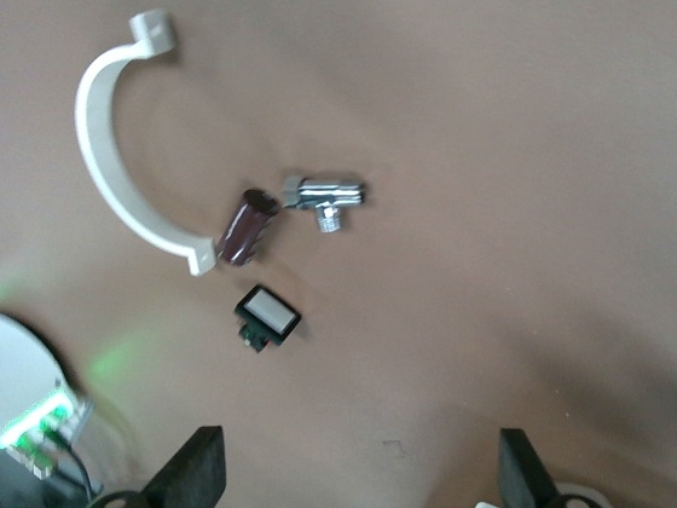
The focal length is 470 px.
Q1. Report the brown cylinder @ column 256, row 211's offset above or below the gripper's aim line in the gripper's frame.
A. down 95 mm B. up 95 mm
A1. B. up 95 mm

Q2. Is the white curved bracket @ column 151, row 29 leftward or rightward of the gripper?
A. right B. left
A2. B. left

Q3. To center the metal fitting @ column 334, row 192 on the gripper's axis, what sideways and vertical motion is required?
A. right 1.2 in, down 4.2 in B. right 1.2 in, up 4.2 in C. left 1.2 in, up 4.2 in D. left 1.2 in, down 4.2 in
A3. C. left 1.2 in, up 4.2 in

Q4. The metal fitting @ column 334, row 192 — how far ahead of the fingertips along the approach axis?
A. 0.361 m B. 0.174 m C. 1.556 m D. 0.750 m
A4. B. 0.174 m

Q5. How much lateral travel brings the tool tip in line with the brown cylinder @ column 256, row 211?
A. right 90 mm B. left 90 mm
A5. B. left 90 mm

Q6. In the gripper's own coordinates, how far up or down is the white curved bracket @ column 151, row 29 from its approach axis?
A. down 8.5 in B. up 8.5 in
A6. B. up 8.5 in

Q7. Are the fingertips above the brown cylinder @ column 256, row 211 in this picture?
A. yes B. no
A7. B. no

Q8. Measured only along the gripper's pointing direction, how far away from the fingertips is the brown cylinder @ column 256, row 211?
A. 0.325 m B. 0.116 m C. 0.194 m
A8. C. 0.194 m

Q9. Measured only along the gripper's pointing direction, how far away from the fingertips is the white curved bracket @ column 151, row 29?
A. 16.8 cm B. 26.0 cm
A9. A. 16.8 cm

